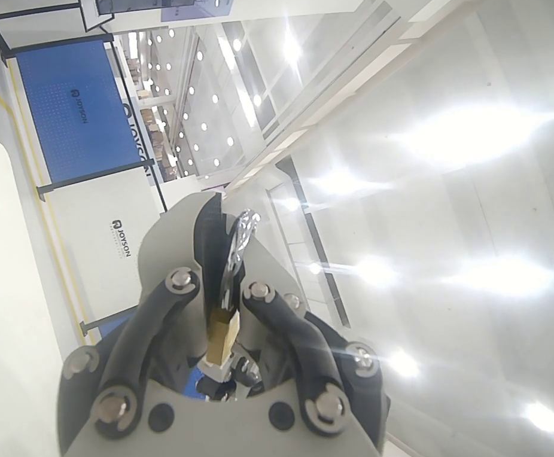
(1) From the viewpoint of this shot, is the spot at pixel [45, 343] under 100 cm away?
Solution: Yes.
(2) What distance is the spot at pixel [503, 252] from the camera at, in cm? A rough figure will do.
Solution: Somewhere near 583 cm.
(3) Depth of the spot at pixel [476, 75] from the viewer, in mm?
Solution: Maybe 5460 mm.
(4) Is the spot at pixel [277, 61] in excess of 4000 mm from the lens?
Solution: Yes.
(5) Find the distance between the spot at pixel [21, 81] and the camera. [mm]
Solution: Roughly 2417 mm.
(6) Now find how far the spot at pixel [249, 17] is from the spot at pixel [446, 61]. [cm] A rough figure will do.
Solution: They're about 412 cm apart.
